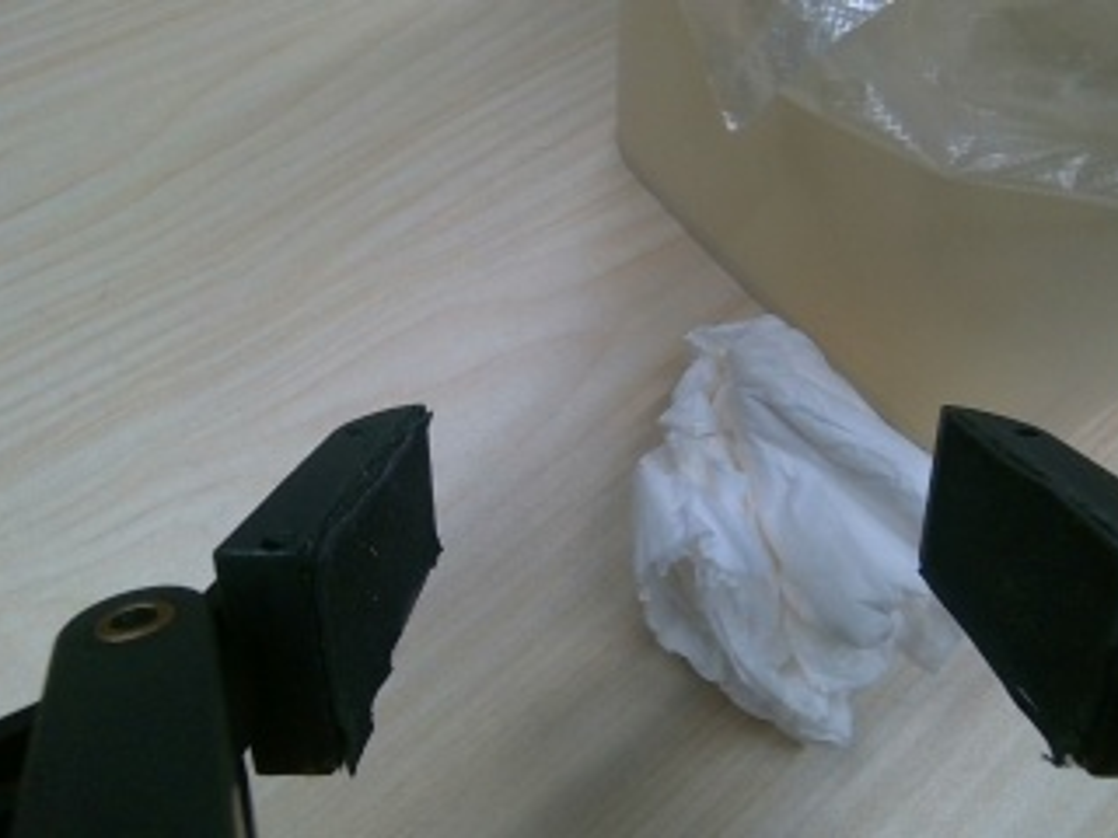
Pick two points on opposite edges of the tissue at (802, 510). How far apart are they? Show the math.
Physical span ≈ 5.2 cm
Endpoints: (668, 649), (885, 426)
Apparent span = sqrt((885 - 668)^2 + (649 - 426)^2) = 311 px
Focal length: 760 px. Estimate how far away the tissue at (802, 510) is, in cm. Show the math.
Depth = focal length * physical span / apparent span = 760 * 5.2 / 311 = 12.7 cm
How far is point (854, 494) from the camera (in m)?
0.12
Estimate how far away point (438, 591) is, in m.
0.15
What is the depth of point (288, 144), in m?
0.20
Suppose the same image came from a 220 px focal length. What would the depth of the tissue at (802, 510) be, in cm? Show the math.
Depth = focal length * physical span / apparent span = 220 * 5.2 / 311 = 3.7 cm
